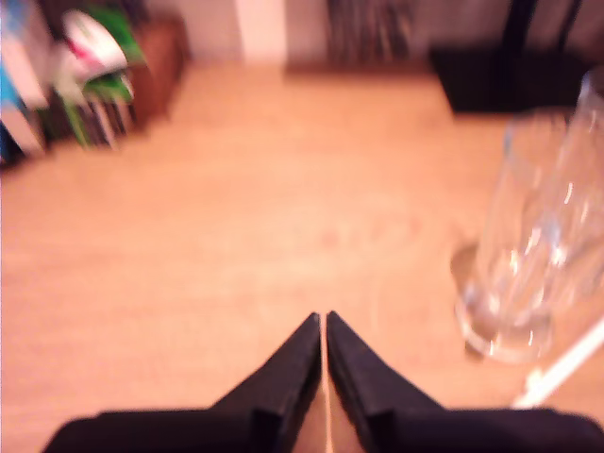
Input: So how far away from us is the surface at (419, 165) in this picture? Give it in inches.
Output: The camera is 14.5 in from the surface at (419, 165).
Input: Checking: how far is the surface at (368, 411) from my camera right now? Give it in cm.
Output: Its depth is about 7.7 cm.
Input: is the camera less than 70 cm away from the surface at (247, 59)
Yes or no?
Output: Yes
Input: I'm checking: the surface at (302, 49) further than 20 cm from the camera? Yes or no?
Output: Yes
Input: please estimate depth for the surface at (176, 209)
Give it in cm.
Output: Close to 32.4 cm.
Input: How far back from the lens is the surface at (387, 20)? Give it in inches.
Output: I'd say 20.2 in.
